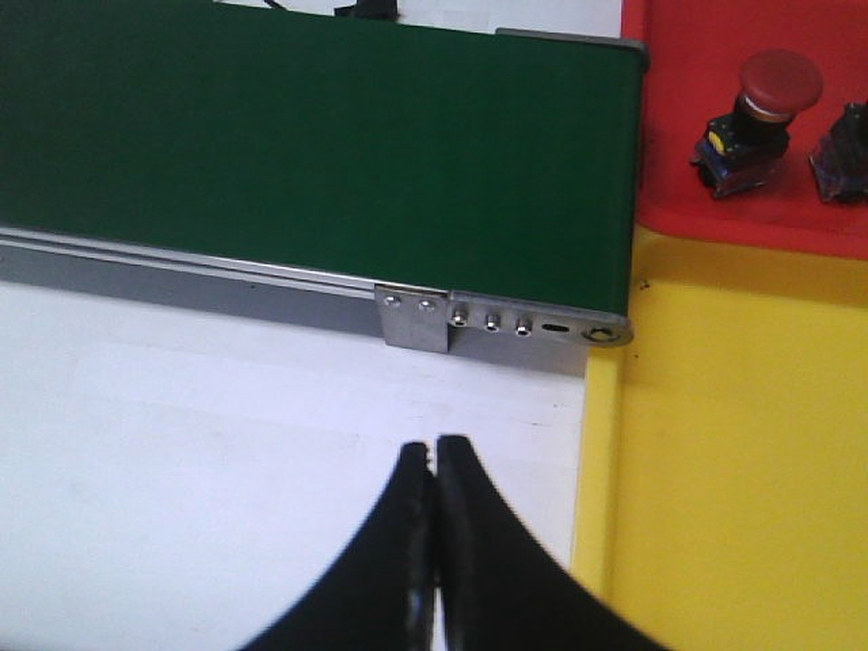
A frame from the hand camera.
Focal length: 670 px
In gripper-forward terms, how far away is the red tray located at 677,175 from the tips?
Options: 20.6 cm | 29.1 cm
29.1 cm
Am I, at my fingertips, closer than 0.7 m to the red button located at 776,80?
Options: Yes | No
Yes
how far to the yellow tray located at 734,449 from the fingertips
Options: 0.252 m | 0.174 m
0.252 m
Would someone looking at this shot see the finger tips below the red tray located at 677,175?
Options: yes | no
yes
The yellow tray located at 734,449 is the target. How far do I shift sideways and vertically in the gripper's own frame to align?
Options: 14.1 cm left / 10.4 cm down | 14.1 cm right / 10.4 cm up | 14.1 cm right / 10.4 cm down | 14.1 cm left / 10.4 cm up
14.1 cm right / 10.4 cm down
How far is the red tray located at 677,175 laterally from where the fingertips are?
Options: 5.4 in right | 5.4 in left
5.4 in right
